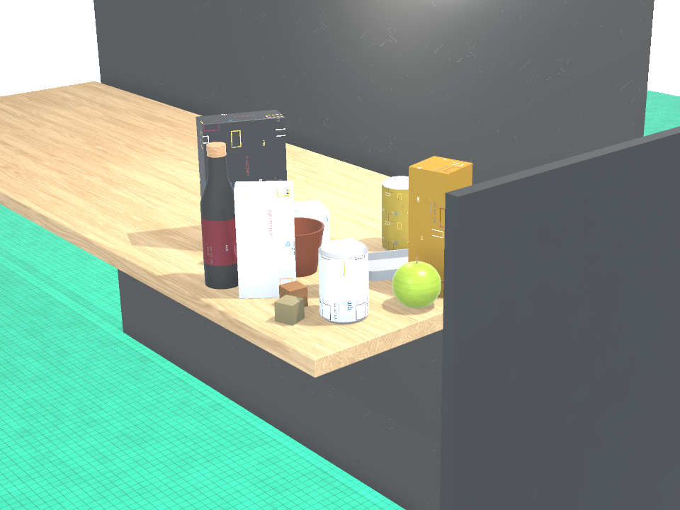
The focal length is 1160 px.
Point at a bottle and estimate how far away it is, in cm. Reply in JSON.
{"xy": [219, 222], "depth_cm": 181.3}
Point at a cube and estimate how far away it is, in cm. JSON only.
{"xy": [289, 309], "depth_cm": 171.0}
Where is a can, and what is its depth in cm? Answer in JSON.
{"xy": [395, 213], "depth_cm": 196.1}
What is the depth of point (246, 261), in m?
1.79
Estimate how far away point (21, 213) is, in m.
2.30
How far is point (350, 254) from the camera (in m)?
1.68
